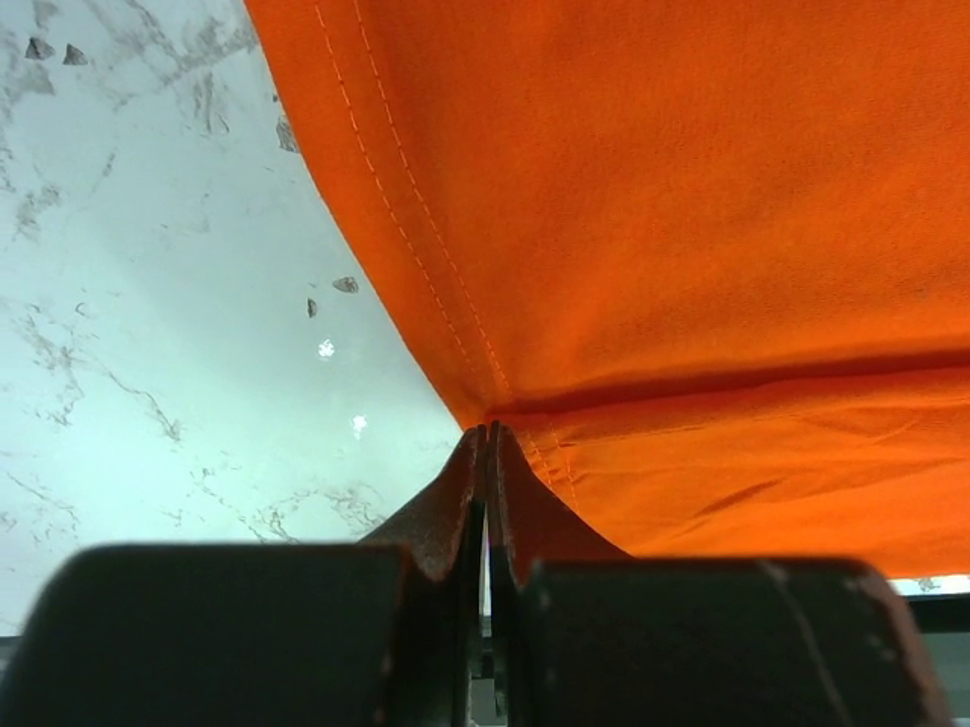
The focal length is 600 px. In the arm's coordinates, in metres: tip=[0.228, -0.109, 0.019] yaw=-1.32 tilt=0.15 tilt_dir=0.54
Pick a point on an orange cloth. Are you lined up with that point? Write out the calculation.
Orange cloth: pixel (655, 230)
Going straight down, the gripper lands at: (488, 413)
Error right in the image: about 0.034 m
Error up in the image: about 0.055 m
Image right, in the arm's axes = (cos(yaw), sin(yaw)) = (cos(-1.32), sin(-1.32)) = (0.248, -0.969)
Image up, in the arm's axes = (-sin(yaw), cos(yaw)) = (0.969, 0.248)
Move = error right * image right + error up * image up = 0.034 * (0.248, -0.969) + 0.055 * (0.969, 0.248) = (0.062, -0.019) m
Goal = tip + move = (0.228, -0.109) + (0.062, -0.019) = (0.290, -0.128) m
Distance to move = sqrt(0.062^2 + (-0.019)^2) = 0.065 m
Lined up (within 0.02 m)? 0.065 >= 0.02, so no
